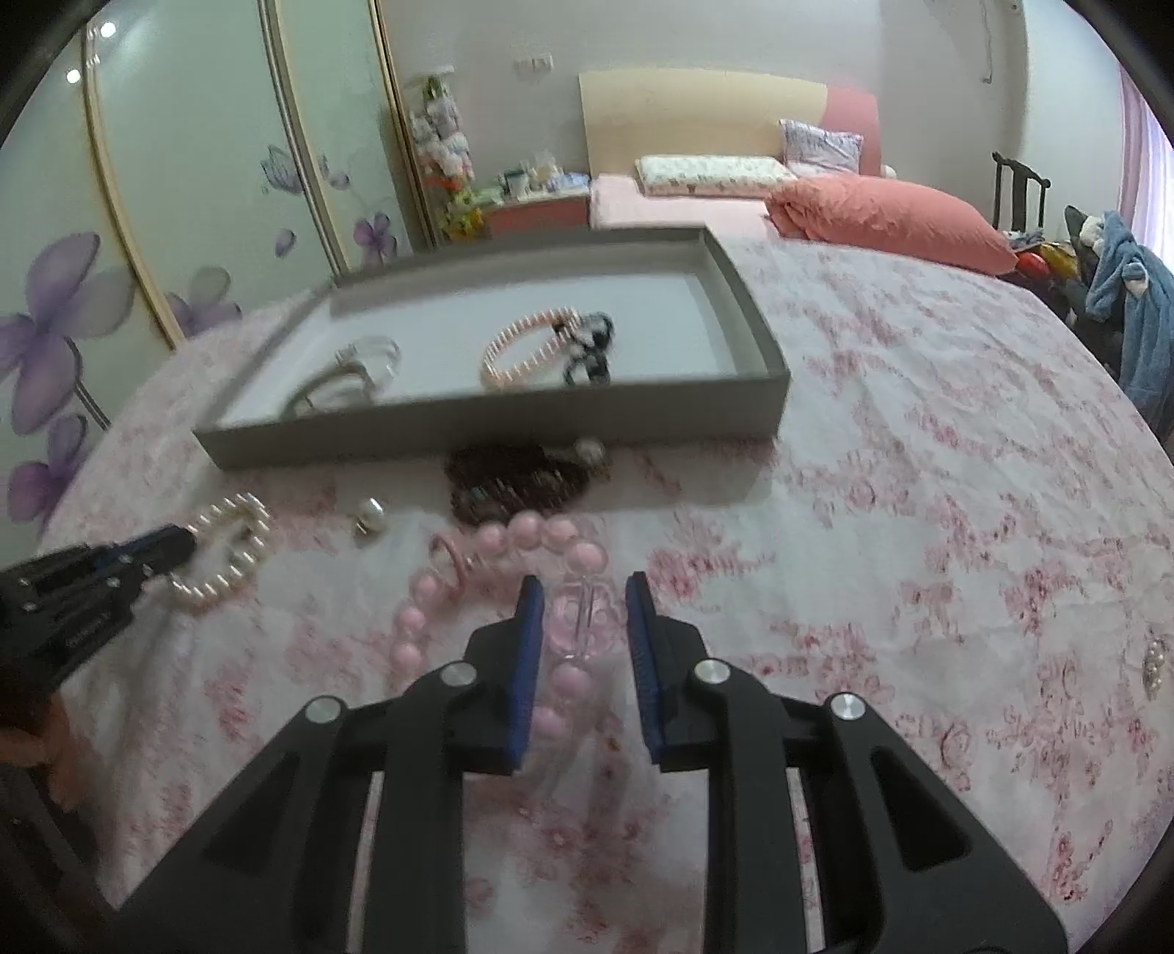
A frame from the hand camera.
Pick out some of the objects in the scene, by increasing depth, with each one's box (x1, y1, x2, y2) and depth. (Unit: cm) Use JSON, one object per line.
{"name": "pink pearl bracelet", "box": [392, 511, 624, 740], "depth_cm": 12.9}
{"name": "pearl earring", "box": [355, 497, 388, 537], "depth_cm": 17.1}
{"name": "dark brown hair tie", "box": [445, 439, 606, 526], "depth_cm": 17.8}
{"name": "silver bangle", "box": [280, 337, 401, 420], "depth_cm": 24.3}
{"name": "pink pearl bracelet", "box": [481, 308, 582, 387], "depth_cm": 24.7}
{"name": "coral pink pillow", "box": [767, 175, 1016, 275], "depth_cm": 79.7}

